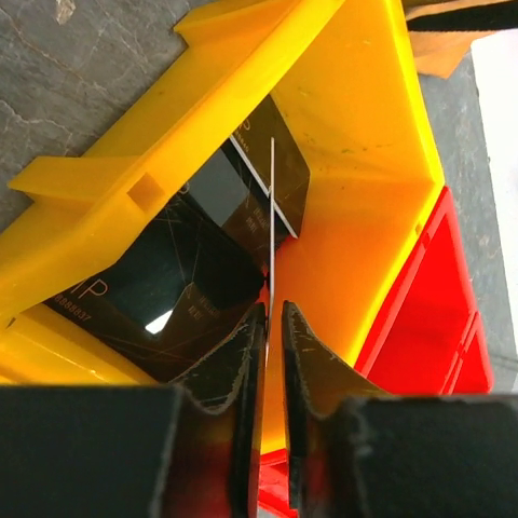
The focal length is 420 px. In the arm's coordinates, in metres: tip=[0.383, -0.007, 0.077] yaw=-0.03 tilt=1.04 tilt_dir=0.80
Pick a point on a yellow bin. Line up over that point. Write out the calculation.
Yellow bin: at (332, 59)
Where the gripper would land: (190, 294)
Error right in the picture ≈ 0.047 m
Error up in the picture ≈ 0.096 m
Picture right, in the arm's axes = (cos(yaw), sin(yaw)) = (cos(-0.03), sin(-0.03)) = (1.000, -0.030)
Picture up, in the arm's axes = (-sin(yaw), cos(yaw)) = (0.030, 1.000)
Move = error right × picture right + error up × picture up = 0.047 × (1.000, -0.030) + 0.096 × (0.030, 1.000) = (0.050, 0.095) m
New position = tip + move = (0.383, -0.007) + (0.050, 0.095) = (0.433, 0.088) m
Distance to move = √(0.050² + 0.095²) = 0.107 m
Lined up before moving (within 0.02 m)? 0.107 ≥ 0.02, so no
